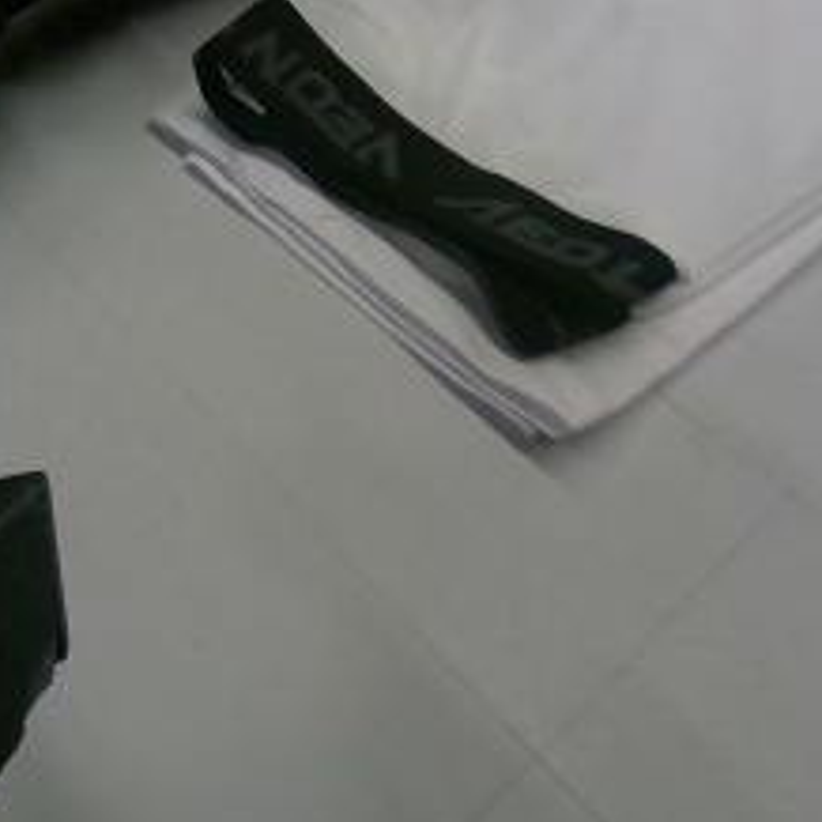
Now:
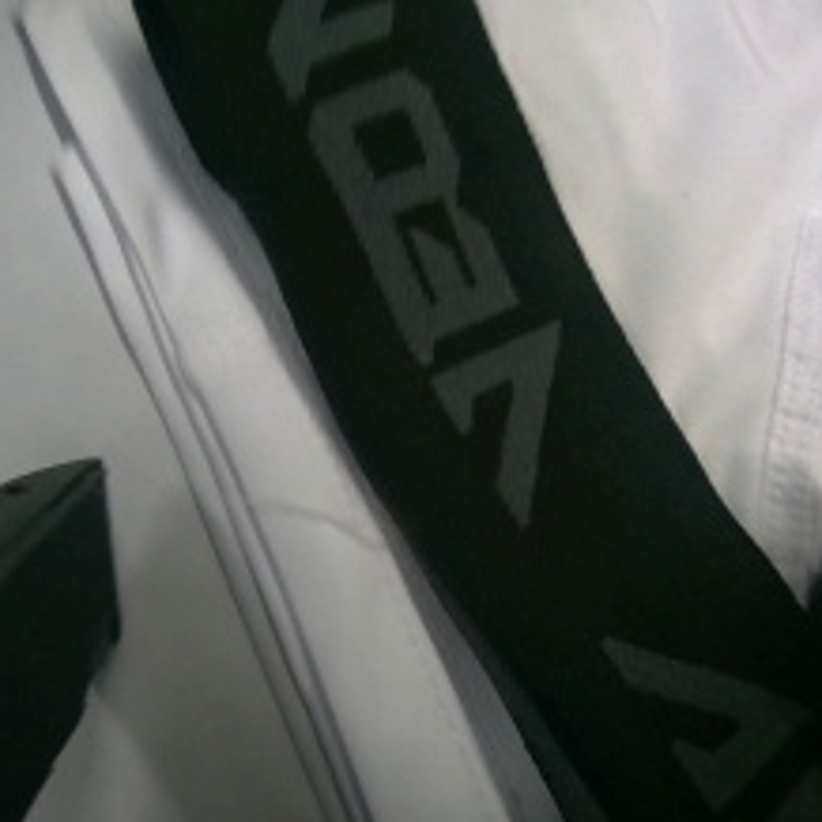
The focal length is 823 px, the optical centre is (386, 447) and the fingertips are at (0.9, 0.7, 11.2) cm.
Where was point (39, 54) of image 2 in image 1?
[167, 127]
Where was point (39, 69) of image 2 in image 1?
[167, 133]
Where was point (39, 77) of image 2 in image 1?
[168, 136]
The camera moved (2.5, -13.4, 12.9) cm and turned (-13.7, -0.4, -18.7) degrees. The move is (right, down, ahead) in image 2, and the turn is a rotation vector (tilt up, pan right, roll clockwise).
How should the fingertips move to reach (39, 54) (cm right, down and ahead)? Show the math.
In image 1: (167, 127)
Lens distortion: small
With the camera's turn undone = (167, 127) rotated by (13.7, 0.4, 18.7) degrees = (307, -188)
Disparity in x = 307 - 39 = 268 px
Pixels from centre = 307 - 386 = -79 px
Depth = (focal length * move right - pixels from centre * move ahead) / disparity = (823 * 2.5 - (-79) * 12.9) / 268 = (2057.5 - (-1019.1)) / 268 = 3076.6 / 268 = 11.5 cm
Right of the camera = (x - centre x) * depth / focal length = (39 - 386) * 11.5 / 823 = -4.8 cm
Down from the camera = (y - centre y) * depth / focal length = (54 - 447) * 11.5 / 823 = -5.5 cm
From the fingertips = (right, down, depth) - fingertips = (-4.8, -5.5, 11.5) - (0.9, 0.7, 11.2) = (-5.7, -6.2, 0.3) cm
Between the fingers? no
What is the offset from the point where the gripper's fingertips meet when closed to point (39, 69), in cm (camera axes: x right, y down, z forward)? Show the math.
In image 1: (167, 133)
Lens distortion: small
With the camera's turn undone = (167, 133) rotated by (13.7, 0.4, 18.7) degrees = (305, -181)
Disparity in x = 305 - 39 = 266 px
Pixels from centre = 305 - 386 = -81 px
Depth = (focal length * move right - pixels from centre * move ahead) / disparity = (823 * 2.5 - (-81) * 12.9) / 266 = (2057.5 - (-1044.9)) / 266 = 3102.4 / 266 = 11.7 cm
Right of the camera = (x - centre x) * depth / focal length = (39 - 386) * 11.7 / 823 = -4.9 cm
Down from the camera = (y - centre y) * depth / focal length = (69 - 447) * 11.7 / 823 = -5.4 cm
From the fingertips = (right, down, depth) - fingertips = (-4.9, -5.4, 11.7) - (0.9, 0.7, 11.2) = (-5.8, -6.1, 0.5) cm
Between the fingers? no
